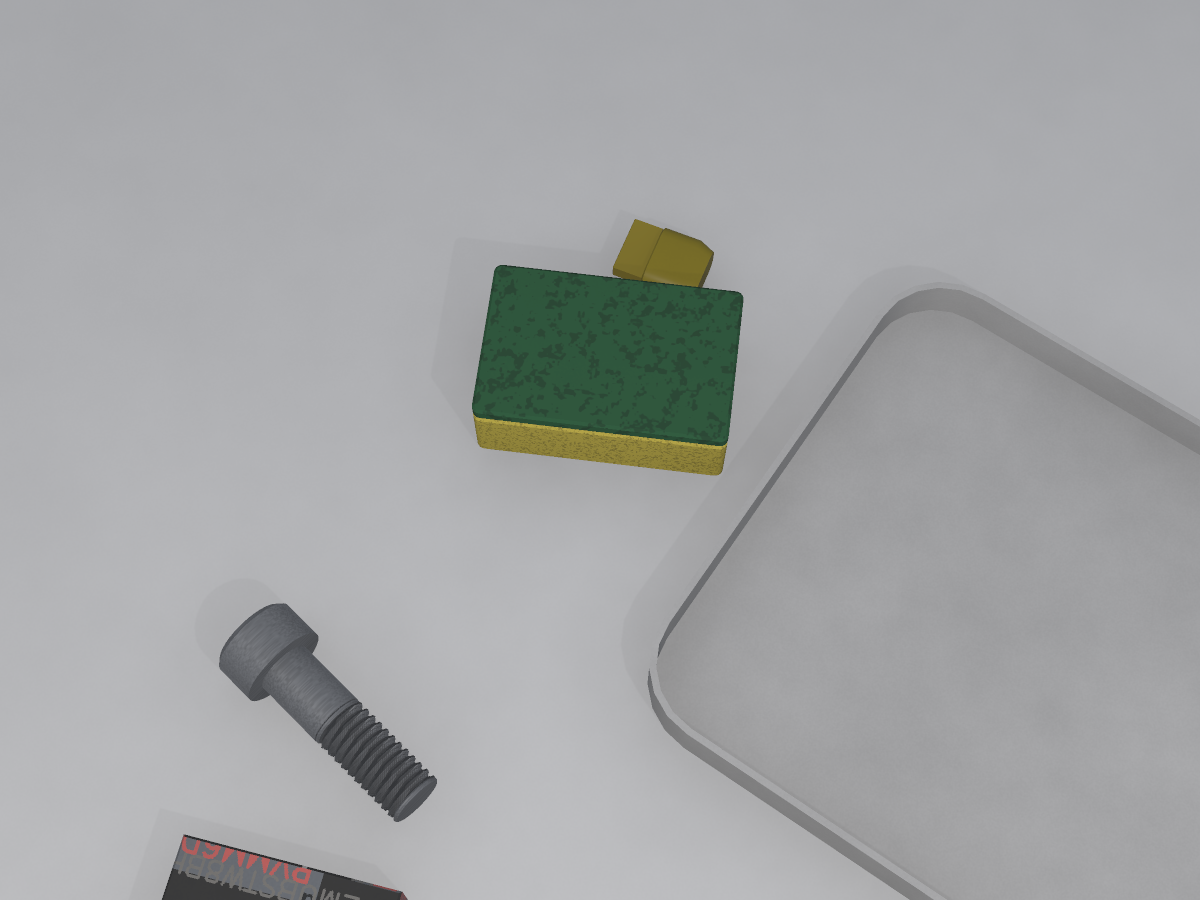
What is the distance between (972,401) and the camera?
658mm

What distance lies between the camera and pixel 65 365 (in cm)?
66.6

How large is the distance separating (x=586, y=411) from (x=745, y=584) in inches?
3.26

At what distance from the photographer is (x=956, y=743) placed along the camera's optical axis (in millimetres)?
611

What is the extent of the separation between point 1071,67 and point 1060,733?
269 mm

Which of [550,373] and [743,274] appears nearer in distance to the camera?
[550,373]

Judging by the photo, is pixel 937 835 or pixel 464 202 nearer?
pixel 937 835

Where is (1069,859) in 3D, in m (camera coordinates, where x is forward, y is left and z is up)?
(0.597, -0.155, -0.135)

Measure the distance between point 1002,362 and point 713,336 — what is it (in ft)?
0.371

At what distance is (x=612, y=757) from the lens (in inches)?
24.11

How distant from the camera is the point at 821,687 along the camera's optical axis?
618mm

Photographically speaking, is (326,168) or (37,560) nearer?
(37,560)

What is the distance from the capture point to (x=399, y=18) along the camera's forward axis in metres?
0.723

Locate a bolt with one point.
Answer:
(322,706)

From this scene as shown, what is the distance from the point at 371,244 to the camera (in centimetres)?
68.5

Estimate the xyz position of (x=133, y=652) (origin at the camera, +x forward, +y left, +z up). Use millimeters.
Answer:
(626, 162, -70)

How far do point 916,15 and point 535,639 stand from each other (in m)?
0.298

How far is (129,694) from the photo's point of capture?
62.0 cm
